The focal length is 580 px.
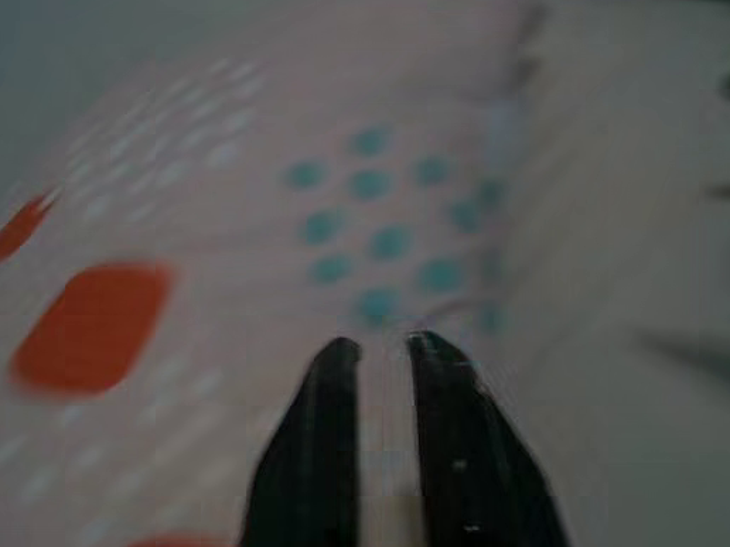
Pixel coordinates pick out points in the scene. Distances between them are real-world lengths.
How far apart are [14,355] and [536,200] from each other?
255mm

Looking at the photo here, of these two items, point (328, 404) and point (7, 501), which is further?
point (7, 501)

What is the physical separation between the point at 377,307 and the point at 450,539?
0.420ft

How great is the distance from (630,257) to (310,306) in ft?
0.491

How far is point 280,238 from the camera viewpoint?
21.5 centimetres

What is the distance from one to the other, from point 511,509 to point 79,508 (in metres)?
0.129

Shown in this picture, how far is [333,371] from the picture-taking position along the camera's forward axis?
3.81 inches

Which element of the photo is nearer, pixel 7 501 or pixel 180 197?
pixel 7 501

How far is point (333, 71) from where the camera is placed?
0.278m

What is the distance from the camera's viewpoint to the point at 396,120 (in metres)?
0.255

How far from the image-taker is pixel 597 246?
269mm

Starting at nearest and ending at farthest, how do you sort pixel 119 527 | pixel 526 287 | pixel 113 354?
pixel 119 527
pixel 113 354
pixel 526 287

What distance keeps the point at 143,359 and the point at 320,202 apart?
0.089m

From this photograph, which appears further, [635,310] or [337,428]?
[635,310]

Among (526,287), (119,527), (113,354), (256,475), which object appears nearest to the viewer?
(256,475)

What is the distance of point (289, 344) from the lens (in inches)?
7.23

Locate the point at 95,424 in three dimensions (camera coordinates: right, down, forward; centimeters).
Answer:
(-8.3, 4.7, 16.9)

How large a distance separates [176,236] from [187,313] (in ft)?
0.137

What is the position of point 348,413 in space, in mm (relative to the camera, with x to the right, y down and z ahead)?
(-3, 21, 86)

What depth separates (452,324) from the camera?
8.04 inches

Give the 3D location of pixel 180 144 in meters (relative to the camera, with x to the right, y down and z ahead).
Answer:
(-0.086, -0.059, 0.262)

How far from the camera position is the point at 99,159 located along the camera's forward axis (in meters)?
0.286

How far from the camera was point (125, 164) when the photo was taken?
10.66 inches
